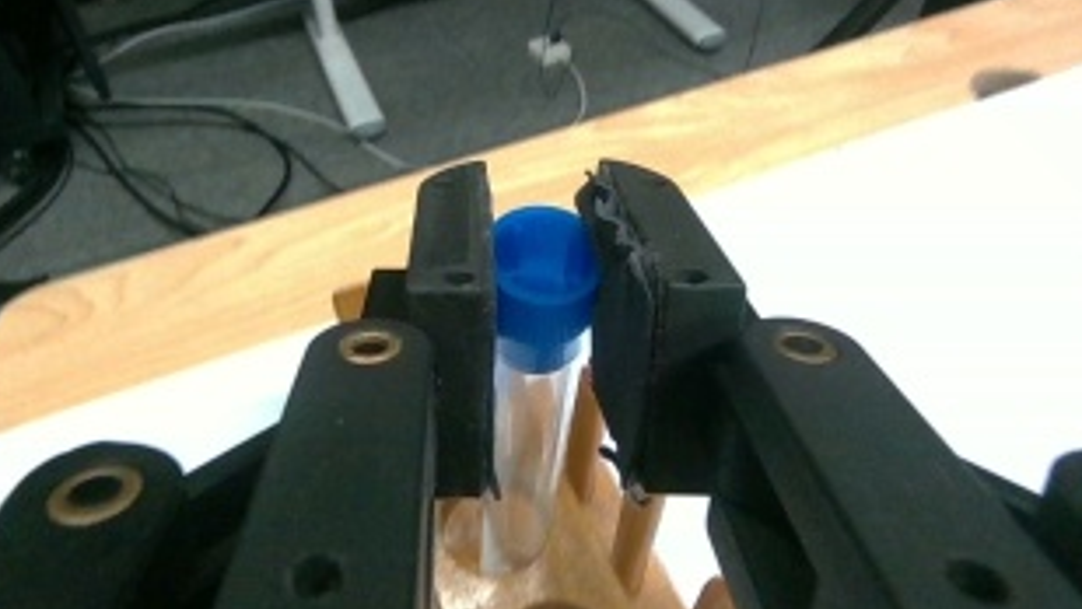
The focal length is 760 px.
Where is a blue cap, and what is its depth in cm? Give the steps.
Position in the image: (544, 246)
Edges: (546, 208), (546, 372)
Span in the image = 372 − 208 = 164 px
Actual span ≈ 2.1 cm
Distance from the camera = focal length × actual span / span in the image = 760 × 2.1 / 164 = 9.7 cm
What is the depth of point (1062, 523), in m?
0.057
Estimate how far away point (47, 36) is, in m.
1.413
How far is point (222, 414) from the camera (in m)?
0.281
